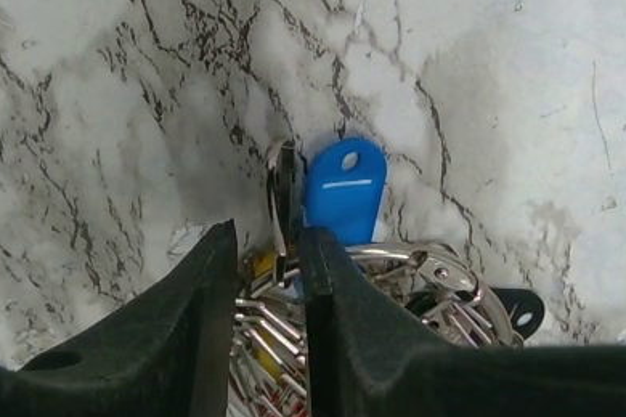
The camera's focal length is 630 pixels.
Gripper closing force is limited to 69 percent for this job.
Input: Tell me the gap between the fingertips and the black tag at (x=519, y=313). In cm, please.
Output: 9.3 centimetres
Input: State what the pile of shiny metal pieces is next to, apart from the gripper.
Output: The pile of shiny metal pieces is next to a blue tag.
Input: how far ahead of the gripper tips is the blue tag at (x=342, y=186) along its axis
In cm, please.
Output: 1.3 centimetres
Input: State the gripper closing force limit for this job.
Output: 69 percent
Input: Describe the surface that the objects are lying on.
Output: The objects are lying on a white and grey surface with dark marble-like veins.
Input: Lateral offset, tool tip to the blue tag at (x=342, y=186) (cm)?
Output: right by 1.8 centimetres
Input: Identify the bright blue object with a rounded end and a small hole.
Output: It is a blue plastic tag.
